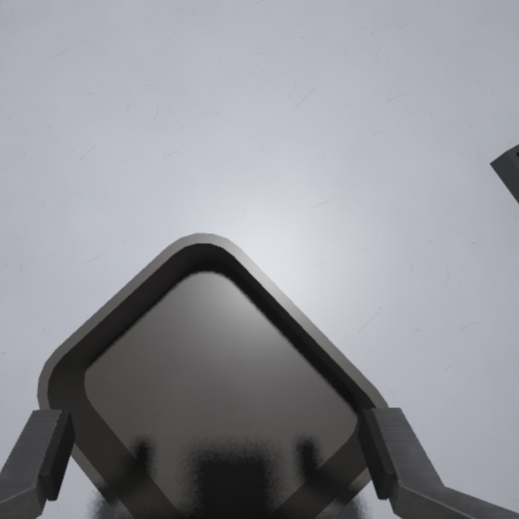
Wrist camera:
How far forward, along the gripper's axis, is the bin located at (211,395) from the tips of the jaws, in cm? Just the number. 13.5
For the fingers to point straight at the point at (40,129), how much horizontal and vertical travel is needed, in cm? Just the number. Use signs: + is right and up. (-12.5, 0.9)
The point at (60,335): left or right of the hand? left
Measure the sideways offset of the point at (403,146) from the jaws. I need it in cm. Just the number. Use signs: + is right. 12.8
